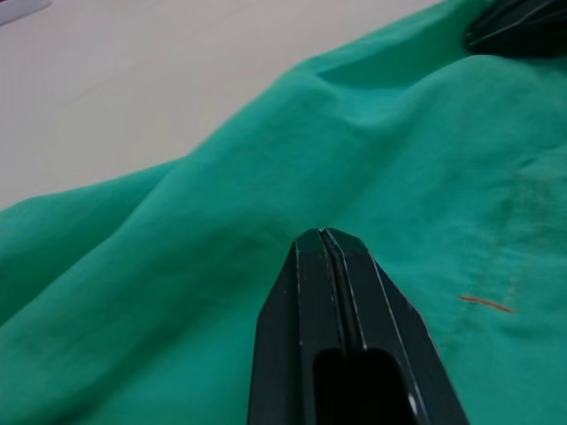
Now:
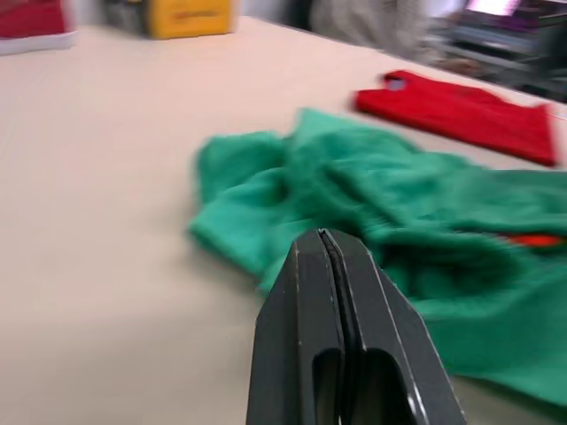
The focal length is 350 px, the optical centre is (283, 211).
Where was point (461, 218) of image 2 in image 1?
out of view
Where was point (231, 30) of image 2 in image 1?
out of view
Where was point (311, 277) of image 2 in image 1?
on the gripper
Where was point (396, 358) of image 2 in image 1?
on the gripper
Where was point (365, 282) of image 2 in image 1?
on the gripper
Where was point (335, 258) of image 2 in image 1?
on the gripper
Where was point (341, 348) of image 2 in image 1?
on the gripper
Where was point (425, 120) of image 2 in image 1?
out of view
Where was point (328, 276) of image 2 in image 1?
on the gripper
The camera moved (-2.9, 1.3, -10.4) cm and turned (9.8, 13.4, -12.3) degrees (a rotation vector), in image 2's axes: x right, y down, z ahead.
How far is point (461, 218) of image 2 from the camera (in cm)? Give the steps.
Same point in image 1: out of view, so can't triangulate
Depth: about 18.5 cm
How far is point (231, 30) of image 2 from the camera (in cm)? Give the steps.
Same point in image 1: out of view, so can't triangulate
Depth: about 71.4 cm
